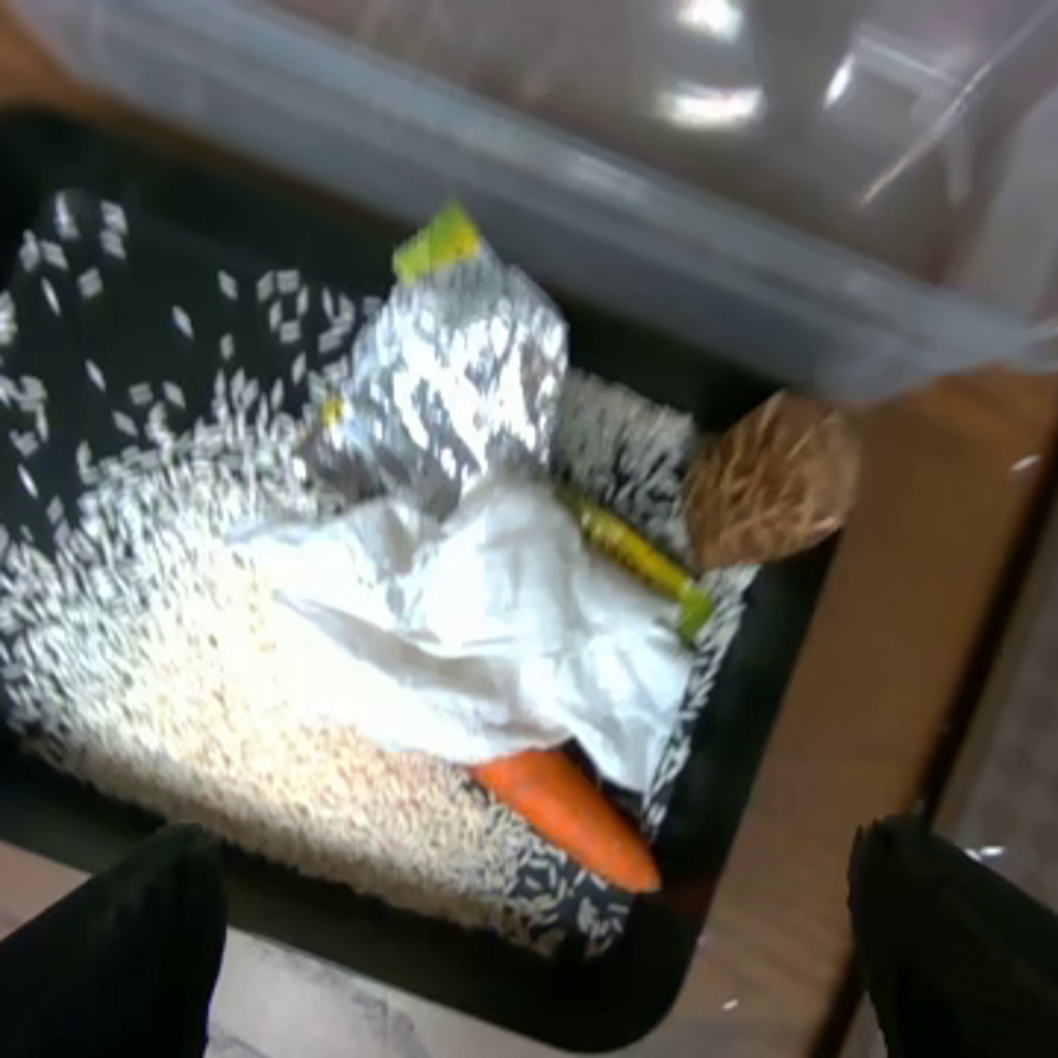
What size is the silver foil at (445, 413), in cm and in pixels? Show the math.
Physical size ≈ 7.3 cm
Edge pixels: (408, 492), (514, 269)
Size in the image = sqrt((514 - 408)^2 + (492 - 269)^2) = 247 px
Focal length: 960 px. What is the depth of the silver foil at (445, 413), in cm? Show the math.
Distance from the camera = focal length * physical size / size in the image = 960 * 7.3 / 247 = 28.4 cm
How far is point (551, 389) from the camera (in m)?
0.269
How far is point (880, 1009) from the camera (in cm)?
8.9
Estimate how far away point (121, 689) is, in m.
0.283
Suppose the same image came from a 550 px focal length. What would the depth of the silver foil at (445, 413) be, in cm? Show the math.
Distance from the camera = focal length * physical size / size in the image = 550 * 7.3 / 247 = 16.3 cm
